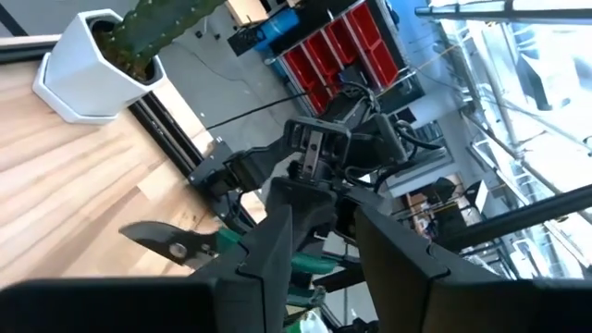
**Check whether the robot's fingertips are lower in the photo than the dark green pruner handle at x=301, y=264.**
No.

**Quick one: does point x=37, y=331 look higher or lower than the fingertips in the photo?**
Point x=37, y=331 is lower in the photo.

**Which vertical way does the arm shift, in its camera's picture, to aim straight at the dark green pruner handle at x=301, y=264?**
Camera frame says down.

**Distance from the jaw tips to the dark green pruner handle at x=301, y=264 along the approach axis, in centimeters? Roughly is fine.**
It's 10 cm.

